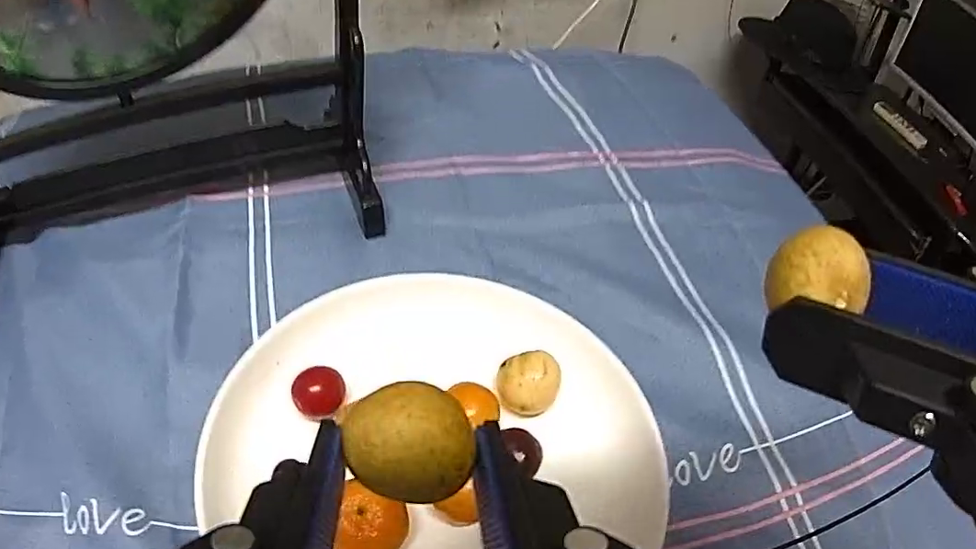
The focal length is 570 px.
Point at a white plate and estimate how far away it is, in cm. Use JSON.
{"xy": [434, 327], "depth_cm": 35.6}
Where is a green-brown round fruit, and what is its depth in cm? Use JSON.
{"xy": [408, 440], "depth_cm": 10.6}
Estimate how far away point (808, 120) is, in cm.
90.8
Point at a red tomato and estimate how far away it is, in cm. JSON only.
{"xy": [316, 390], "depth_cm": 30.9}
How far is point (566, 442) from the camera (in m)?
0.316
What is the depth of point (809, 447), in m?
0.308
